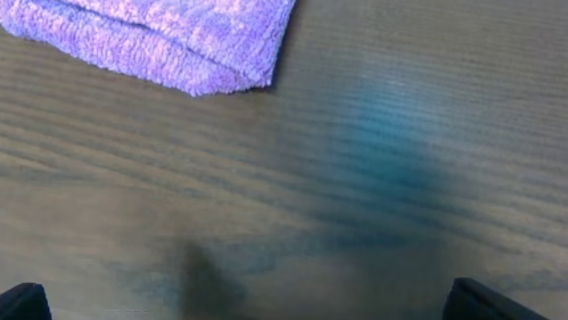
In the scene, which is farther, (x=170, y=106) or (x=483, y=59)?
(x=483, y=59)

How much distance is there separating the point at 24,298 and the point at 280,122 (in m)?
0.142

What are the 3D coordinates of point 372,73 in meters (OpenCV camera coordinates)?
(0.044, -0.044, 0.223)

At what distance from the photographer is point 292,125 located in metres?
0.208

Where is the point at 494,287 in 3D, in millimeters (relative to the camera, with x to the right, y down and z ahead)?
(82, 50, 179)

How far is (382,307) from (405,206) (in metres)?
0.044

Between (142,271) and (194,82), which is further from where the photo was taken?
(194,82)

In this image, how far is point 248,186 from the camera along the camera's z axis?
193 mm

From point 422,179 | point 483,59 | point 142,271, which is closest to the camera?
point 142,271

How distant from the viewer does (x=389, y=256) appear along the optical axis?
18.3 cm

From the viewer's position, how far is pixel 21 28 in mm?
207

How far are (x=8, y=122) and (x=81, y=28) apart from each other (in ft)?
0.197

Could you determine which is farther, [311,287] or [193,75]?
[193,75]

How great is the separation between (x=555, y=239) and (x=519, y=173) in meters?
0.031

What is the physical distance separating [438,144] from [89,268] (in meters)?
0.164

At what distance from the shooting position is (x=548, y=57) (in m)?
0.232

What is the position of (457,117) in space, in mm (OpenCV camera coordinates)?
(82, -20, 214)

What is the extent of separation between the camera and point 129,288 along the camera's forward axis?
0.560 feet

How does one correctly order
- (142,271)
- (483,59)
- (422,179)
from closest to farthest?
1. (142,271)
2. (422,179)
3. (483,59)

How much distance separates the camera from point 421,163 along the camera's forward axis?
0.202 m

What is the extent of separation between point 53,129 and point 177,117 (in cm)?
6.2

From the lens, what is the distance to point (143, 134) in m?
0.202

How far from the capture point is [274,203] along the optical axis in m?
0.190
